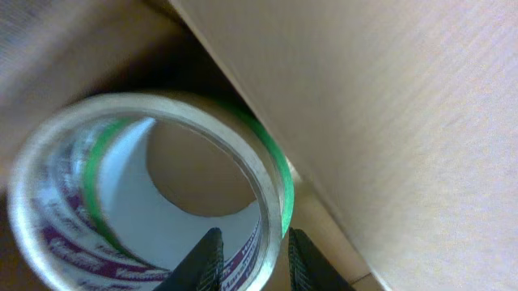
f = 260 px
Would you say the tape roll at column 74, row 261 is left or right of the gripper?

left

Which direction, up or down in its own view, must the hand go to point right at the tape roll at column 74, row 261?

down

